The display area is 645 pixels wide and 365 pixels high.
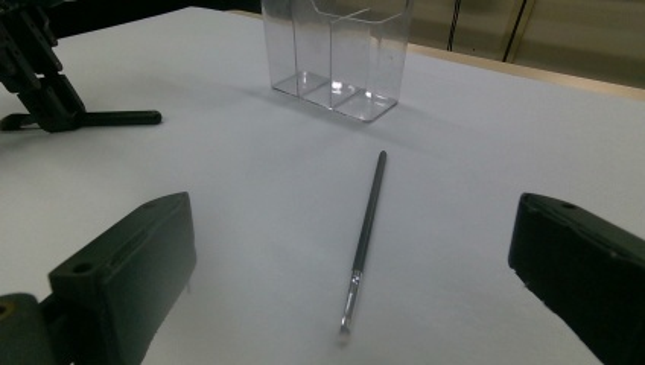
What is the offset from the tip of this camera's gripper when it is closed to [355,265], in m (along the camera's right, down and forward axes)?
(0.009, 0.036, 0.064)

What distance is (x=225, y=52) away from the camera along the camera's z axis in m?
0.44

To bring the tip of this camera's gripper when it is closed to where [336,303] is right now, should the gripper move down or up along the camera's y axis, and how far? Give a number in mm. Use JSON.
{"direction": "down", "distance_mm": 51}

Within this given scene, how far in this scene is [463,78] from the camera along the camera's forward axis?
36.8 centimetres

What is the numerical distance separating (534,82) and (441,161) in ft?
0.66

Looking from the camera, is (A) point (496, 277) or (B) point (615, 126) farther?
(B) point (615, 126)

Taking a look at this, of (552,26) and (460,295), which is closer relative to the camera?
(460,295)

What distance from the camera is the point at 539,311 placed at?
15.7cm

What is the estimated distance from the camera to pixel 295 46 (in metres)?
0.30

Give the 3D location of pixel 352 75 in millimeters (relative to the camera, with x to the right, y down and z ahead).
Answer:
(26, -90, 274)

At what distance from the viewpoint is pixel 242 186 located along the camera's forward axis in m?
0.23

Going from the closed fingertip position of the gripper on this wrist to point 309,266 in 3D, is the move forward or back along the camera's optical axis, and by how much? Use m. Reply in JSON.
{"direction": "forward", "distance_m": 0.066}

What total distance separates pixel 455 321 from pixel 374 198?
88 millimetres

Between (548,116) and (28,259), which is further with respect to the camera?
(548,116)

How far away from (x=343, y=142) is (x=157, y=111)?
171 millimetres

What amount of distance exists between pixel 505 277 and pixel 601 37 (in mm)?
1350

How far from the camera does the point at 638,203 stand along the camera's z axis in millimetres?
212

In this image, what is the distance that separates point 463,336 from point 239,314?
0.342ft

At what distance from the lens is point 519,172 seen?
23.8cm

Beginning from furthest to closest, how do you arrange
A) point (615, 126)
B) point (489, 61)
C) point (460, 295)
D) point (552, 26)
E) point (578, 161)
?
1. point (552, 26)
2. point (489, 61)
3. point (615, 126)
4. point (578, 161)
5. point (460, 295)

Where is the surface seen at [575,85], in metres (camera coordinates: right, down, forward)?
(0.312, -0.119, 0.400)

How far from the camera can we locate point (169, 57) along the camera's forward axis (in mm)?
431

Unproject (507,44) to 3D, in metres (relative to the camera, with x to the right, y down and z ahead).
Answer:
(0.721, -0.534, 1.267)

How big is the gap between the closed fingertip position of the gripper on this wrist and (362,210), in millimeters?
101

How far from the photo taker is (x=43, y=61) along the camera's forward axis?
0.28m

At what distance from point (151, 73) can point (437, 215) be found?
360mm

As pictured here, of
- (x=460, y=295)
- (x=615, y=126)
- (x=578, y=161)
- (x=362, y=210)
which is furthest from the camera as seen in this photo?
(x=615, y=126)
